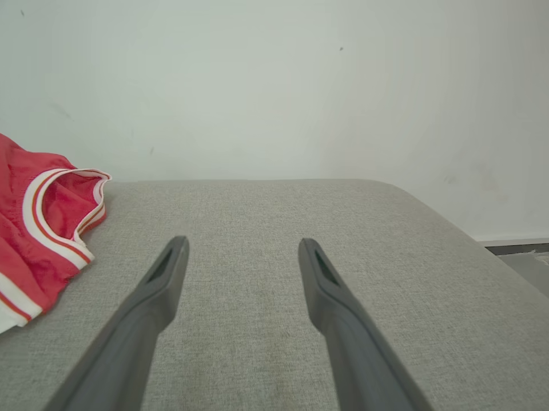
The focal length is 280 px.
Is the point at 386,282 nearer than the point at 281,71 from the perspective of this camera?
Yes

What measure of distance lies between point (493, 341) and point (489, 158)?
681 mm

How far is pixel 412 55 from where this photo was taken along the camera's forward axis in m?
0.584

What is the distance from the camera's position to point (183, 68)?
0.507m

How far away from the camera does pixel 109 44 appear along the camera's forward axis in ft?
1.521

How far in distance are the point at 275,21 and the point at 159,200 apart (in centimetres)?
38.9

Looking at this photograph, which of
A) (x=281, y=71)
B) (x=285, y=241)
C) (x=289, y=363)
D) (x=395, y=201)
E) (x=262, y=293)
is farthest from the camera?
(x=281, y=71)

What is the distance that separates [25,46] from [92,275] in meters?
0.490

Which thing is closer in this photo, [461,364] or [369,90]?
[461,364]

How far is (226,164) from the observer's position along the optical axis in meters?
0.617

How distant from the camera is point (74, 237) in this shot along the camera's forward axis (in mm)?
235

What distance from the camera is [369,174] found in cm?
70.5

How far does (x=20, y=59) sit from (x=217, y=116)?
0.362 metres

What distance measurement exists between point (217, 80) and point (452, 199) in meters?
0.684

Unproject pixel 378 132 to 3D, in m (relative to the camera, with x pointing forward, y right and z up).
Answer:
(0.653, 0.231, 0.163)

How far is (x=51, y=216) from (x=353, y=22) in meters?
0.577

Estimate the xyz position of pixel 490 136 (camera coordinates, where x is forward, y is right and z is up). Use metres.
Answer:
(0.719, 0.520, 0.168)

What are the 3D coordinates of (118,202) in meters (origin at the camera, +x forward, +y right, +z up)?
(0.337, -0.197, 0.004)

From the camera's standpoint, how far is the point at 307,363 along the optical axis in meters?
0.188

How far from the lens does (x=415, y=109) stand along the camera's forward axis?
64.5 centimetres

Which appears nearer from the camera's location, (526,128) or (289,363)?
(289,363)

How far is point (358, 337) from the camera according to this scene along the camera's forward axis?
0.070 meters

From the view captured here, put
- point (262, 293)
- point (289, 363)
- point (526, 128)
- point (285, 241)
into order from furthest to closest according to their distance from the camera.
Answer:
point (526, 128)
point (285, 241)
point (262, 293)
point (289, 363)
